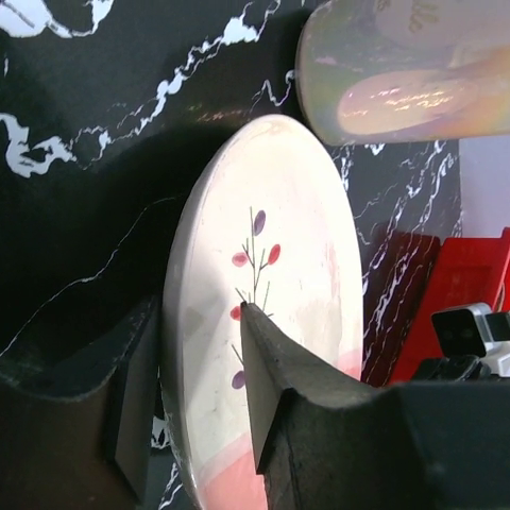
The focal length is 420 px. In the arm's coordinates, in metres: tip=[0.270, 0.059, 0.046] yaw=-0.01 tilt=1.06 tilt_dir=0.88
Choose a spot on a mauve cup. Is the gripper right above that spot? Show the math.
Mauve cup: pixel (421, 64)
Spot straight below the gripper: (136, 296)
Error right in the image ≈ 0.108 m
Error up in the image ≈ 0.107 m
Image right, in the arm's axes = (cos(yaw), sin(yaw)) = (cos(-0.01), sin(-0.01)) = (1.000, -0.010)
Image up, in the arm's axes = (-sin(yaw), cos(yaw)) = (0.010, 1.000)
Move = error right × image right + error up × image up = 0.108 × (1.000, -0.010) + 0.107 × (0.010, 1.000) = (0.109, 0.106) m
New position = tip + move = (0.270, 0.059) + (0.109, 0.106) = (0.379, 0.165) m
Distance to move = √(0.109² + 0.106²) = 0.152 m
Lined up (within 0.02 m)? 0.152 ≥ 0.02, so no
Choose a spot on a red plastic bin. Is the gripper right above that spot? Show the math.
Red plastic bin: pixel (469, 288)
Spot straight below the gripper: (136, 296)
Error right in the image ≈ 0.428 m
Error up in the image ≈ -0.046 m
Image right, in the arm's axes = (cos(yaw), sin(yaw)) = (cos(-0.01), sin(-0.01)) = (1.000, -0.010)
Image up, in the arm's axes = (-sin(yaw), cos(yaw)) = (0.010, 1.000)
Move = error right × image right + error up × image up = 0.428 × (1.000, -0.010) + (-0.046) × (0.010, 1.000) = (0.428, -0.050) m
New position = tip + move = (0.270, 0.059) + (0.428, -0.050) = (0.698, 0.009) m
Distance to move = √(0.428² + (-0.050)²) = 0.431 m
Lined up (within 0.02 m)? 0.431 ≥ 0.02, so no
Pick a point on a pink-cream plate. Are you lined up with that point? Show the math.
Pink-cream plate: pixel (283, 213)
Spot straight below the gripper: (136, 296)
Error right in the image ≈ 0.088 m
Error up in the image ≈ 0.036 m
Image right, in the arm's axes = (cos(yaw), sin(yaw)) = (cos(-0.01), sin(-0.01)) = (1.000, -0.010)
Image up, in the arm's axes = (-sin(yaw), cos(yaw)) = (0.010, 1.000)
Move = error right × image right + error up × image up = 0.088 × (1.000, -0.010) + 0.036 × (0.010, 1.000) = (0.088, 0.035) m
New position = tip + move = (0.270, 0.059) + (0.088, 0.035) = (0.358, 0.094) m
Distance to move = √(0.088² + 0.035²) = 0.095 m
Lined up (within 0.02 m)? 0.095 ≥ 0.02, so no
